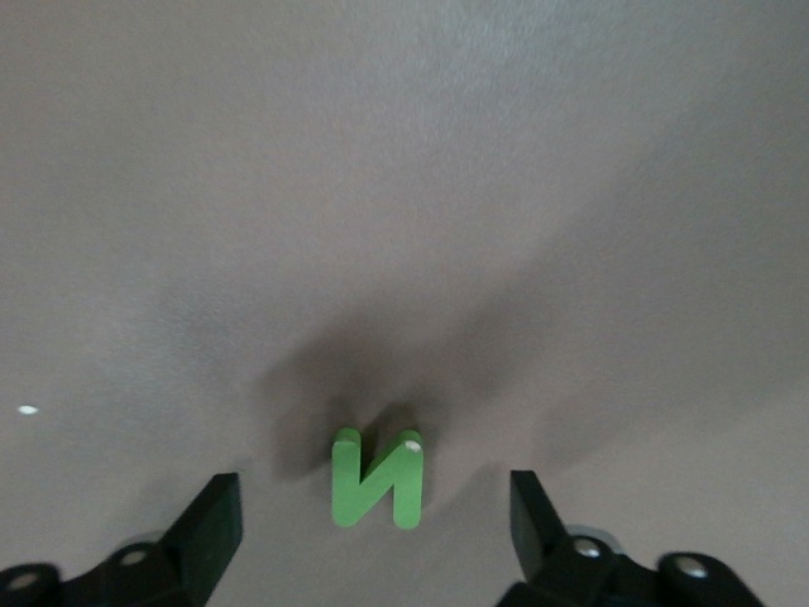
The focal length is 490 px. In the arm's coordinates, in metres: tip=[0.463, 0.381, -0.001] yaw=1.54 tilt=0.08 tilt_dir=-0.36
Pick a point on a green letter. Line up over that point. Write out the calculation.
Green letter: pixel (397, 468)
Where the gripper would land: (375, 483)
Error right in the picture: about 0.008 m
Error up in the picture: about 0.009 m
Picture right, in the arm's axes = (cos(yaw), sin(yaw)) = (cos(1.54), sin(1.54)) = (0.031, 1.000)
Picture up, in the arm's axes = (-sin(yaw), cos(yaw)) = (-1.000, 0.031)
Move = error right * picture right + error up * picture up = 0.008 * (0.031, 1.000) + 0.009 * (-1.000, 0.031) = (-0.009, 0.008) m
New position = tip + move = (0.463, 0.381) + (-0.009, 0.008) = (0.454, 0.389) m
Length of the move = sqrt((-0.009)^2 + 0.008^2) = 0.012 m
Already lined up (within 0.02 m)? 0.012 < 0.02, so yes
